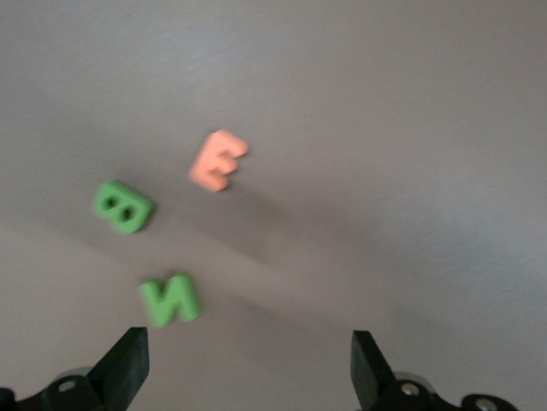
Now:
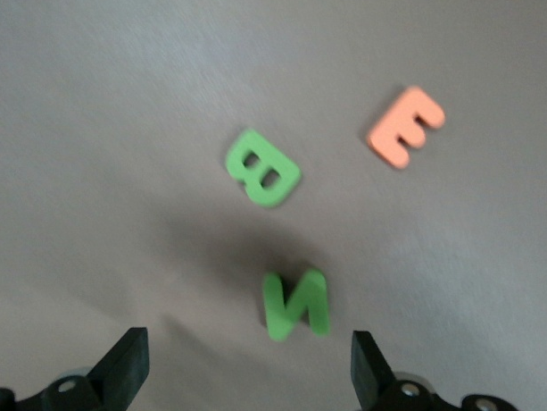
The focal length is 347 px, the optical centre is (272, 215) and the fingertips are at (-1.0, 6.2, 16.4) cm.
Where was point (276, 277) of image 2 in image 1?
[151, 280]
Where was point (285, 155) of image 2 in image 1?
[139, 193]
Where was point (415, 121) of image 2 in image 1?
[224, 156]
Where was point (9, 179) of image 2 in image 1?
out of view
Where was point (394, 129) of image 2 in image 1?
[208, 165]
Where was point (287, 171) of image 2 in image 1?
[141, 205]
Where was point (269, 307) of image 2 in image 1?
[147, 304]
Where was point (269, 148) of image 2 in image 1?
[121, 193]
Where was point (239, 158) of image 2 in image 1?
[102, 203]
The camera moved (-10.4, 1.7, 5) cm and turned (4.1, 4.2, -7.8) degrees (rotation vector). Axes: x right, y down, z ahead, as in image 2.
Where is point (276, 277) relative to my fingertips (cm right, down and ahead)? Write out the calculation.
Match in image 1: (151, 280)
Lens distortion: small
Corrected for the turn = (151, 280) rotated by (-4.1, -4.2, 7.8) degrees = (110, 289)
Shift in x = 110 - 276 = -166 px
Pixels from centre = 110 - 272 = -162 px
Depth = (focal length * move right - pixels from centre * move ahead) / shift = (347 * (-10.4) - (-162) * 5) / (-166) = (-3608.8 - (-810)) / (-166) = -2798.8 / (-166) = 16.9 cm
Right of the camera = (x - centre x) * depth / focal length = (276 - 272) * 16.9 / 347 = 0.2 cm
Down from the camera = (y - centre y) * depth / focal length = (277 - 215) * 16.9 / 347 = 3.0 cm
From the fingertips = (right, down, depth) - fingertips = (0.2, 3.0, 16.9) - (-1.0, 6.2, 16.4) = (1.2, -3.2, 0.5) cm
Between the fingers? no
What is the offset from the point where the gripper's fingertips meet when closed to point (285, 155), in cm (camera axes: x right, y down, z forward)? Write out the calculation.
Match in image 1: (139, 193)
Lens distortion: small
Corrected for the turn = (139, 193) rotated by (-4.1, -4.2, 7.8) degrees = (112, 197)
Shift in x = 112 - 285 = -173 px
Pixels from centre = 112 - 272 = -160 px
Depth = (focal length * move right - pixels from centre * move ahead) / shift = (347 * (-10.4) - (-160) * 5) / (-173) = (-3608.8 - (-800)) / (-173) = -2808.8 / (-173) = 16.2 cm
Right of the camera = (x - centre x) * depth / focal length = (285 - 272) * 16.2 / 347 = 0.6 cm
Down from the camera = (y - centre y) * depth / focal length = (155 - 215) * 16.2 / 347 = -2.8 cm
From the fingertips = (right, down, depth) - fingertips = (0.6, -2.8, 16.2) - (-1.0, 6.2, 16.4) = (1.6, -9.0, -0.2) cm
Between the fingers? no
